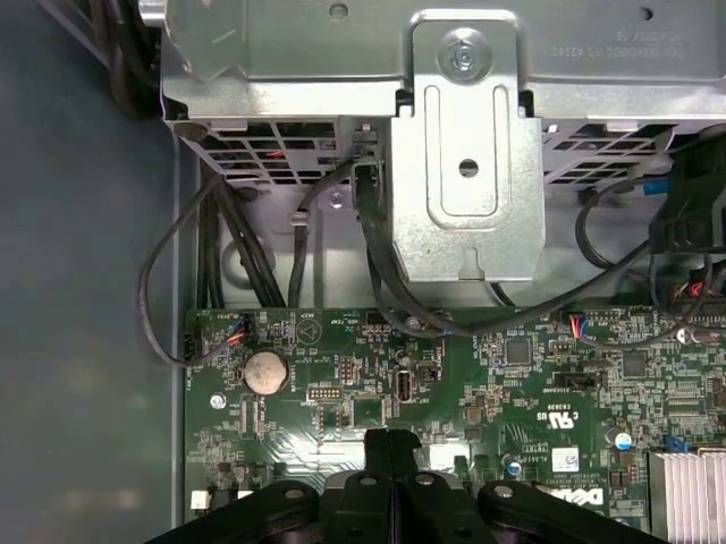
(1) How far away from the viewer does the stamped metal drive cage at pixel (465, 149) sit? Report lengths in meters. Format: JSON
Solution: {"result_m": 0.141}
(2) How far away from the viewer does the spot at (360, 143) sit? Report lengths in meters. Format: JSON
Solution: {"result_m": 0.167}
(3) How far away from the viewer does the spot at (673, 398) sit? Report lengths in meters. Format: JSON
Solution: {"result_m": 0.220}
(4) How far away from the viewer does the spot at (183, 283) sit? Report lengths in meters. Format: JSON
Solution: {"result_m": 0.220}
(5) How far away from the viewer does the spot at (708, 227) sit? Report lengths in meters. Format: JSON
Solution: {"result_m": 0.151}
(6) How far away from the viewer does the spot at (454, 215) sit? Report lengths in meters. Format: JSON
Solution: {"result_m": 0.140}
